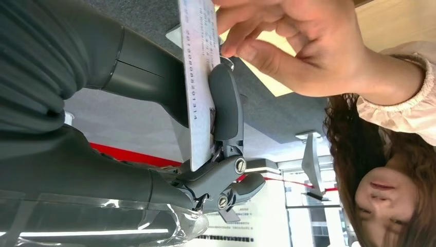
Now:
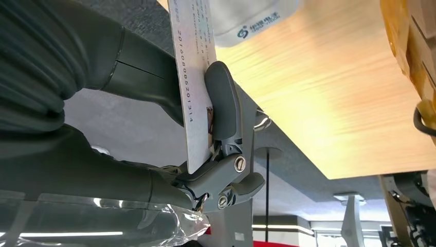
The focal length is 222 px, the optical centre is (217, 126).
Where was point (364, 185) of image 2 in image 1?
[320, 122]
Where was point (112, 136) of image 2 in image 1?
[74, 97]
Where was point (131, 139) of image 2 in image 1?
[95, 99]
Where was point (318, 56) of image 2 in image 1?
out of view
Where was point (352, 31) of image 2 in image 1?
out of view
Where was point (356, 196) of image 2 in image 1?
[314, 134]
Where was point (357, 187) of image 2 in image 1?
[315, 124]
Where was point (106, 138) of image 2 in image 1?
[67, 100]
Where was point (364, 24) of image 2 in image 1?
out of view
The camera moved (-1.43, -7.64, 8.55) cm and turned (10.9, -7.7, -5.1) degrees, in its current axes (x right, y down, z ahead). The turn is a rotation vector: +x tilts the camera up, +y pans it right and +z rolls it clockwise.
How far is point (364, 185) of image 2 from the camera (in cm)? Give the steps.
Match in image 1: (320, 122)
Lens distortion: small
With the camera's turn undone = (320, 122) rotated by (-10.9, 7.7, 5.1) degrees = (359, 178)
Shift in y = 178 - 185 = -7 px, too small to triangulate
Depth by eye: about 296.8 cm
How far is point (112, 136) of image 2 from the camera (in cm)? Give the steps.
Match in image 1: (74, 97)
Lens distortion: small
With the camera's turn undone = (74, 97) rotated by (-10.9, 7.7, 5.1) degrees = (115, 130)
Shift in y = 130 - 136 = -6 px, too small to triangulate
Depth by eye: about 250.4 cm
